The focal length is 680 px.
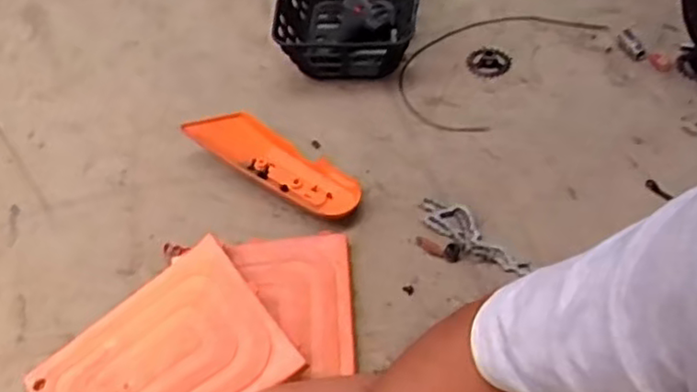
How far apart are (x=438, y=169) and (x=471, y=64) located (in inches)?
11.31

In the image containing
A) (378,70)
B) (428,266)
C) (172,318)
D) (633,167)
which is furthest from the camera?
(378,70)

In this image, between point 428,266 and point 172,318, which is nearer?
point 172,318

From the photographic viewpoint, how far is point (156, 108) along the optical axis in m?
1.33

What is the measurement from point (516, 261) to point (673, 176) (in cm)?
33.5

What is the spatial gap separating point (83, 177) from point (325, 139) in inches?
17.11

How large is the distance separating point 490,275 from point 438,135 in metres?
0.32

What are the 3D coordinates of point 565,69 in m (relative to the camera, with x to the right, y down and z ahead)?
(0.424, -0.247, 1.339)

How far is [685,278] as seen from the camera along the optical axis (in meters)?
0.29

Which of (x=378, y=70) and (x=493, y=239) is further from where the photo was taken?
(x=378, y=70)

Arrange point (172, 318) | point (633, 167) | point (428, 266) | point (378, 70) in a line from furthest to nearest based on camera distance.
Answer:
point (378, 70)
point (633, 167)
point (428, 266)
point (172, 318)

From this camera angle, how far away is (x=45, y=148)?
1.27 m

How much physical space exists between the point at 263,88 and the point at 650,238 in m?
1.12

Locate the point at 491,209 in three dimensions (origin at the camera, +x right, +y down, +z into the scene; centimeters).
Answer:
(23.2, 2.2, 111.2)

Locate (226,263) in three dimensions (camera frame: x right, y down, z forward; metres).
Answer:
(-0.176, 0.098, 0.990)

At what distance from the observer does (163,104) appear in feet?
4.40

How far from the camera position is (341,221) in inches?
43.94

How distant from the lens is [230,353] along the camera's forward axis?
91.1 centimetres

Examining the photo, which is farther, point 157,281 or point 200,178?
point 200,178

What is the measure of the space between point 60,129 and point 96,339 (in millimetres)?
498

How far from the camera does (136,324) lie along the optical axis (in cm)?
97.0

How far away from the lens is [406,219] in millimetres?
1123

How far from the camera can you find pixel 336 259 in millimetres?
1028
